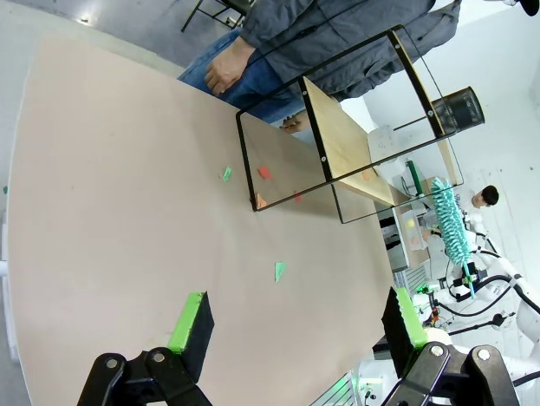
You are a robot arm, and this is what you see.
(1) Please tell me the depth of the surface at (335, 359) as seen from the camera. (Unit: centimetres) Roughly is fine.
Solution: 62 centimetres.
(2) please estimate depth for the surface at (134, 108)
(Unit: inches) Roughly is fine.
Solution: 16 inches.
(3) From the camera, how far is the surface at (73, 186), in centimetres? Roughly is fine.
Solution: 30 centimetres.
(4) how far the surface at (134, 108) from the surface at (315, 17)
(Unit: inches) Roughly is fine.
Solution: 17 inches.
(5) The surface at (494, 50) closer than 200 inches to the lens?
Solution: Yes.
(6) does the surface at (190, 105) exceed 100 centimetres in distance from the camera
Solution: No.
